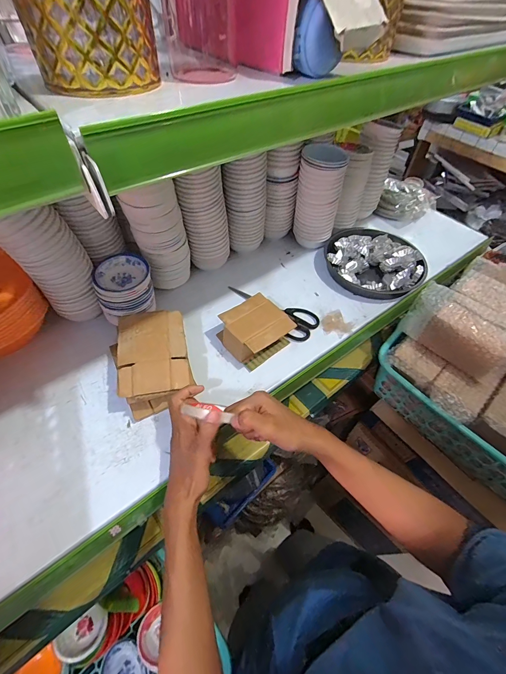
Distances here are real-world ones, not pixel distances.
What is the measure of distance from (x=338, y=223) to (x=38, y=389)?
0.68 metres

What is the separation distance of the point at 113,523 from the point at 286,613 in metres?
0.26

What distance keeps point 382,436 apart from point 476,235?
57.9cm

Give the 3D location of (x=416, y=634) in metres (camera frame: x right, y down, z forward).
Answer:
(0.135, 0.246, 0.252)

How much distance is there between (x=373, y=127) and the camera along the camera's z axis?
0.66m

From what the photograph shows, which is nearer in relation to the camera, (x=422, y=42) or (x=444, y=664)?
(x=444, y=664)

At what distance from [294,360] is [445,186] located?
233.1 cm

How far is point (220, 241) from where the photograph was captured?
0.61 meters

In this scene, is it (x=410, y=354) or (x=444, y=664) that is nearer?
(x=444, y=664)

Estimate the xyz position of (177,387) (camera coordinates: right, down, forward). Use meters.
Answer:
(-0.107, 0.072, 0.432)

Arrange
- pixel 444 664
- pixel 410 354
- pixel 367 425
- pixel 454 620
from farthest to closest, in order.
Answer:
pixel 367 425 → pixel 410 354 → pixel 454 620 → pixel 444 664

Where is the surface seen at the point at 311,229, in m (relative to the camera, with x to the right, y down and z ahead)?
(0.130, -0.238, 0.673)

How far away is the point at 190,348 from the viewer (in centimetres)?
53.6

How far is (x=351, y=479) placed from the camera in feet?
1.23

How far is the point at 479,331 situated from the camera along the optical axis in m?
0.53

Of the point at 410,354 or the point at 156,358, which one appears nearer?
the point at 156,358

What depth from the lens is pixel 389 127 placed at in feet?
2.18

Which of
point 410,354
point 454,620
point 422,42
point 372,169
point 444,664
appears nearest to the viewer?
point 444,664

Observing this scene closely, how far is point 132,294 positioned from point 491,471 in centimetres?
72.5

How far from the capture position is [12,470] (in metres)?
0.40

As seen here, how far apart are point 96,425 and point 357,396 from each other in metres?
0.81

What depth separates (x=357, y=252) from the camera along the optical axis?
26.54 inches

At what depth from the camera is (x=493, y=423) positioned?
20.64 inches
